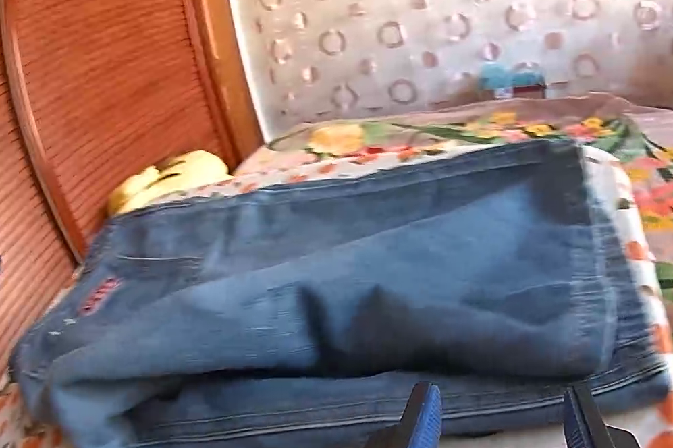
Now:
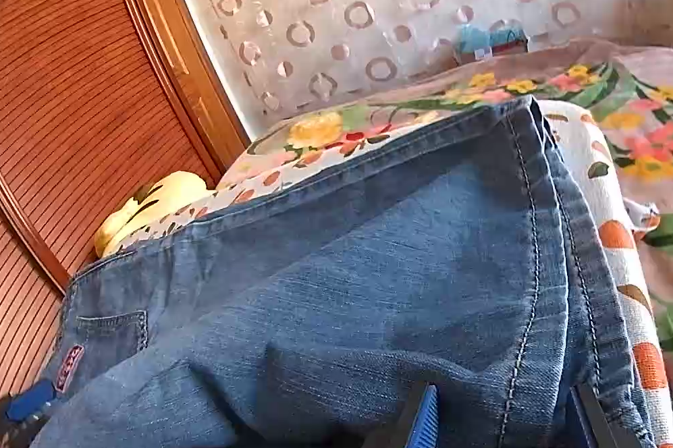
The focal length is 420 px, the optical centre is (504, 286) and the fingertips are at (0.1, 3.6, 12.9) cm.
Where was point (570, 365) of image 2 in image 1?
[608, 328]
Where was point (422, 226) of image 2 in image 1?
[487, 223]
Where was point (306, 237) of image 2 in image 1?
[376, 219]
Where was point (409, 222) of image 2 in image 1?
[476, 219]
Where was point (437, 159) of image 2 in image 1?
[499, 175]
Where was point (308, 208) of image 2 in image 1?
[379, 195]
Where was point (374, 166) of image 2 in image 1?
[444, 171]
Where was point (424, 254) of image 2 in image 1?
[490, 243]
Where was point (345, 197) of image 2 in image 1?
[417, 192]
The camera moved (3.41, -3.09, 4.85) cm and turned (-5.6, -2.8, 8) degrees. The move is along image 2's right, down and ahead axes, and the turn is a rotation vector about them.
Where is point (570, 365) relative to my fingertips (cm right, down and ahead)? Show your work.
Match in image 1: (608, 328)
Lens distortion: small
Without the rotation = (608, 328) rotated by (5.6, 2.8, -8) degrees = (632, 271)
Parallax in y = 271 - 365 = -94 px
Pixels from centre = 271 - 286 = -15 px
Depth = (focal length * move down - pixels from centre * move ahead) / parallax = (420 * (-3.09) - (-15) * 4.85) / (-94) = (-1297.8 - (-72.75)) / (-94) = -1225.05 / (-94) = 13.0 cm
Right of the camera = (x - centre x) * depth / focal length = (570 - 504) * 13.0 / 420 = 2.0 cm
Down from the camera = (y - centre y) * depth / focal length = (365 - 286) * 13.0 / 420 = 2.4 cm
Offset = (right, down, depth) - fingertips = (2.0, 2.4, 13.0) - (0.1, 3.6, 12.9) = (1.9, -1.2, 0.1) cm
Between the fingers? maybe
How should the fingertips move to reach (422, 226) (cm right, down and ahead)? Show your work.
Match in image 1: (487, 223)
Lens distortion: small
Without the rotation = (487, 223) rotated by (5.6, 2.8, -8) degrees = (496, 182)
Parallax in x = 496 - 422 = 74 px
Pixels from centre = 496 - 504 = -8 px
Depth = (focal length * move right - pixels from centre * move ahead) / parallax = (420 * 3.41 - (-8) * 4.85) / 74 = (1432.2 - (-38.8)) / 74 = 1471 / 74 = 19.9 cm
Right of the camera = (x - centre x) * depth / focal length = (422 - 504) * 19.9 / 420 = -3.9 cm
Down from the camera = (y - centre y) * depth / focal length = (226 - 286) * 19.9 / 420 = -2.8 cm
Offset = (right, down, depth) - fingertips = (-3.9, -2.8, 19.9) - (0.1, 3.6, 12.9) = (-4.0, -6.4, 7.0) cm
Between the fingers? no
